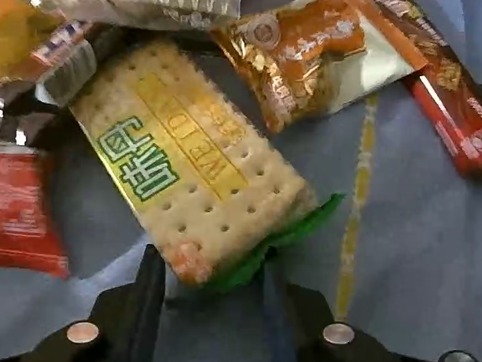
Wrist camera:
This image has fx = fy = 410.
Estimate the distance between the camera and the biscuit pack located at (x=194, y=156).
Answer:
130mm
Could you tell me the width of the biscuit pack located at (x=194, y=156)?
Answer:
47mm
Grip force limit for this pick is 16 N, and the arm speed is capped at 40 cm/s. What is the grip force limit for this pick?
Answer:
16 N
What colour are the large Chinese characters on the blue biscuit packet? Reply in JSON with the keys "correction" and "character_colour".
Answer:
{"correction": "The biscuit packet is tan and yellow, not blue.", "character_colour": "green"}
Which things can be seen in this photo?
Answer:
A biscuit packet, several other shiny wrapped packets in colours such as red, orange and brown, a dark grey-blue surface with a yellow line, and the dark gripper fingers are in view.
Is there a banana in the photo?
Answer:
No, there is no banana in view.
